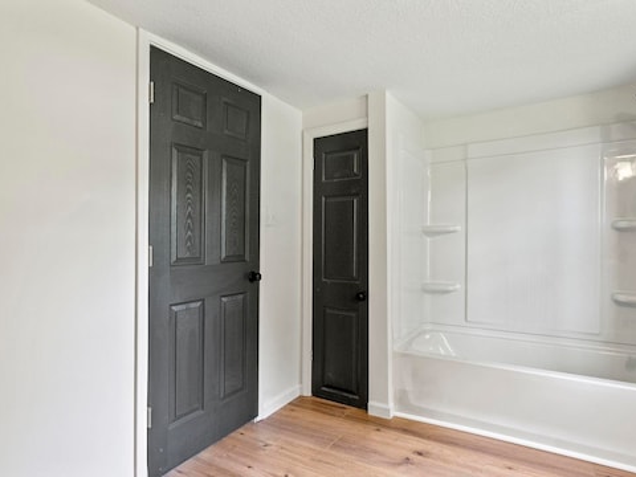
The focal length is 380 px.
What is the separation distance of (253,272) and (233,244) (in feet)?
0.86

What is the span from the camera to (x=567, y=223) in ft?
9.52

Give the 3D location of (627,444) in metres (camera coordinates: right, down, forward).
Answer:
(1.62, 1.08, 2.08)

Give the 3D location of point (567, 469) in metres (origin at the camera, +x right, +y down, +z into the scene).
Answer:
(1.31, 1.22, 2.07)

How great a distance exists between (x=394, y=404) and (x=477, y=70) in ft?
7.38

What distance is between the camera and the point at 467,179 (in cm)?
328

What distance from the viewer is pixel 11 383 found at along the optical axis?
1354 mm

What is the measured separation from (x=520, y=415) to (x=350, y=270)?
136 centimetres

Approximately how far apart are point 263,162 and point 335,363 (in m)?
1.58

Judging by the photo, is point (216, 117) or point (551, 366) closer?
point (216, 117)

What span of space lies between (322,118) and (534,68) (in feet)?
4.61

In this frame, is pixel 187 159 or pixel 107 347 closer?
pixel 107 347

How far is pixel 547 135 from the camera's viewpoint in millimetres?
2943

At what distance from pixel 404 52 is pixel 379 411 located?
228 centimetres

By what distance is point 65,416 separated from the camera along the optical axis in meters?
1.52

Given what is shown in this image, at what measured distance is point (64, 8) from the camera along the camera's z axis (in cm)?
152

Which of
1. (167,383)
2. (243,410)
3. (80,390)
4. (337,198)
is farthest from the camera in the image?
(337,198)

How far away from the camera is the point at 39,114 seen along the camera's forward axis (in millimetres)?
1437

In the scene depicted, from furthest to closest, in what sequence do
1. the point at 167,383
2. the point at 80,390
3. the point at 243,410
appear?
1. the point at 243,410
2. the point at 167,383
3. the point at 80,390

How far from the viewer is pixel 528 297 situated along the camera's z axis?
303cm

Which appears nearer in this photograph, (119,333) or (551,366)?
(119,333)

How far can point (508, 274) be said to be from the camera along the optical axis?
3.11 m

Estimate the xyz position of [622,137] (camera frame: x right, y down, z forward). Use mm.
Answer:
(2082, -696, 2718)
